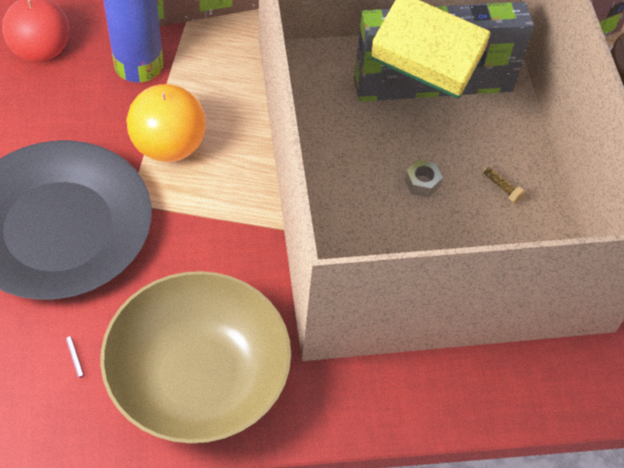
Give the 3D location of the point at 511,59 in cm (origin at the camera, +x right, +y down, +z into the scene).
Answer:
(21.0, -18.4, 106.7)

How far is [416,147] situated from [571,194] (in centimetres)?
16.6

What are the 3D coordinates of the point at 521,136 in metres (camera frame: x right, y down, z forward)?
(0.224, -0.104, 1.079)

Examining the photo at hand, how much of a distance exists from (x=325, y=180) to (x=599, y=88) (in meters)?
0.28

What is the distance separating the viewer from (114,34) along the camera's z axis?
1.04m

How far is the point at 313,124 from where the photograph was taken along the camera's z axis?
3.517ft

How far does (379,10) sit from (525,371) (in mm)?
389

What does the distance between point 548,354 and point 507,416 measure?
0.255 ft

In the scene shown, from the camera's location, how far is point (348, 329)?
34.73 inches

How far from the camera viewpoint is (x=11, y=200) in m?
1.00

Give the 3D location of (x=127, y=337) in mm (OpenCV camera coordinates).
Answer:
(-165, 93, 903)

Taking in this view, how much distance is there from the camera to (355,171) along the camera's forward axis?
1.04m

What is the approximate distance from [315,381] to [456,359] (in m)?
0.13

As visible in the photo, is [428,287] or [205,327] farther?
[205,327]

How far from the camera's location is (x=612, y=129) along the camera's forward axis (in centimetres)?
91.9

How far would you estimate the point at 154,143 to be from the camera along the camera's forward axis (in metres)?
0.99

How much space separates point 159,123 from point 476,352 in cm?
37.4

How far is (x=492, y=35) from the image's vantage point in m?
1.03

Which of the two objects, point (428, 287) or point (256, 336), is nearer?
point (428, 287)

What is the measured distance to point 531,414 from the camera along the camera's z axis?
91.1 centimetres
